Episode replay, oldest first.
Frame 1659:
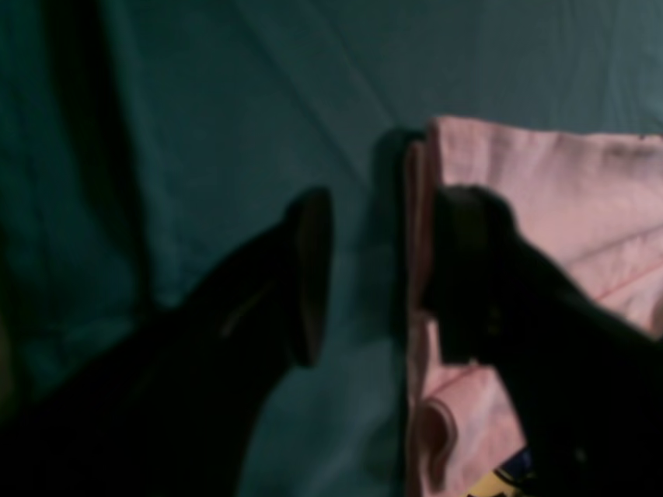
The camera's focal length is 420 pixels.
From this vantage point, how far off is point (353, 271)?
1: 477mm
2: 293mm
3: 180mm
3
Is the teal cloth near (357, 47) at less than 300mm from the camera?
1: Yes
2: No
1
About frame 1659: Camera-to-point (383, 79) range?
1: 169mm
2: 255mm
1
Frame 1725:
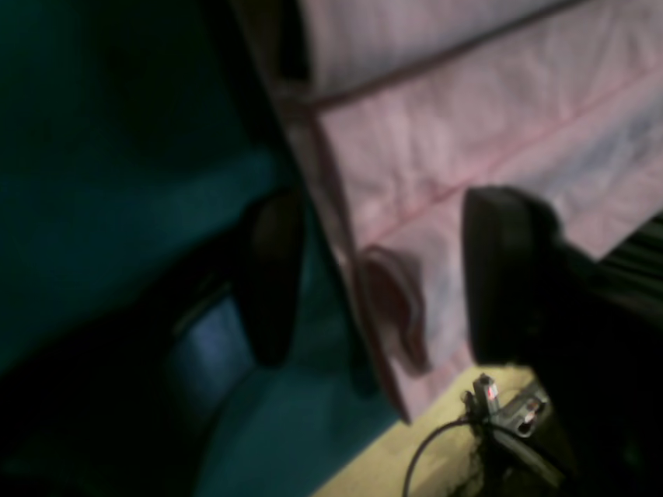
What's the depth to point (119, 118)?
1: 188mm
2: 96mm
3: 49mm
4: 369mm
2
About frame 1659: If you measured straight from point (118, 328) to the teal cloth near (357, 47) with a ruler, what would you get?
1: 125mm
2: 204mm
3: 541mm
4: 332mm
1
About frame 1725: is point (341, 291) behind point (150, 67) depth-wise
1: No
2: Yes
2
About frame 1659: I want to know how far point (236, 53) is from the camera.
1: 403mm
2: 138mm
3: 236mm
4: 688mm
2
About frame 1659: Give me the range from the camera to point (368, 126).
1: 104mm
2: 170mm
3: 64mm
2
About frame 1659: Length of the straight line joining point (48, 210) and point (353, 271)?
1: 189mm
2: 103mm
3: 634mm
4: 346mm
2
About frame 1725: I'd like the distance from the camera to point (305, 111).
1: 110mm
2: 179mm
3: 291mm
1
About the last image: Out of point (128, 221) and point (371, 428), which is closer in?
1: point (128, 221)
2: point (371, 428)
1
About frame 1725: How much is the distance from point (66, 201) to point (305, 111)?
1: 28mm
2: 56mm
2
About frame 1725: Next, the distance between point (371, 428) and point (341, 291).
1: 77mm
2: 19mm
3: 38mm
1
